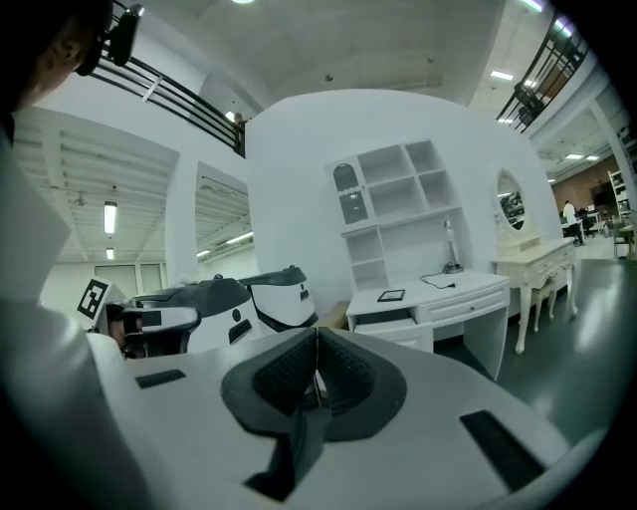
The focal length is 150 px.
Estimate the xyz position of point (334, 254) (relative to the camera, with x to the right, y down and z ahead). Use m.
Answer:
(0.169, 0.001, 1.459)

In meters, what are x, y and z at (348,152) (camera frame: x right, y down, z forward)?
(0.328, -1.064, 1.383)

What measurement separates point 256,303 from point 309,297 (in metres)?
0.451

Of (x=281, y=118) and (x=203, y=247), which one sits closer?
(x=281, y=118)

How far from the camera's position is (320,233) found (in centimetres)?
151.1

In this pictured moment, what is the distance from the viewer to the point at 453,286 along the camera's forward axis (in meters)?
0.707

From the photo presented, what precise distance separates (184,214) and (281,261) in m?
1.078

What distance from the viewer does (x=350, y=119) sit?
135.8cm

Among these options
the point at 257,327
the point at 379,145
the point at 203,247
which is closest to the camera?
the point at 257,327

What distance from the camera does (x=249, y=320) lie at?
2.096 feet

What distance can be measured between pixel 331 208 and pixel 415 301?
110.8 centimetres

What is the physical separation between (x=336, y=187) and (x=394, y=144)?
2.039 feet

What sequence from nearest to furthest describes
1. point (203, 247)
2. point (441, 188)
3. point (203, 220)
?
point (441, 188), point (203, 220), point (203, 247)

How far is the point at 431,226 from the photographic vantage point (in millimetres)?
1140

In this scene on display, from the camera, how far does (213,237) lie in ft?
13.176

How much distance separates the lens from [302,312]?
1054mm

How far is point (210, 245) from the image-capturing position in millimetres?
4418

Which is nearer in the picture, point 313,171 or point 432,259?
point 432,259

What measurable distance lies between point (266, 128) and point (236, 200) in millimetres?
1488

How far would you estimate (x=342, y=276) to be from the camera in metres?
1.429

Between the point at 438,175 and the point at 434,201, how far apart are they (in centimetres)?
22.3

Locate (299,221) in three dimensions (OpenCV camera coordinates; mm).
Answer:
(-201, -356, 1602)

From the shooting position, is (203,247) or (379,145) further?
(203,247)
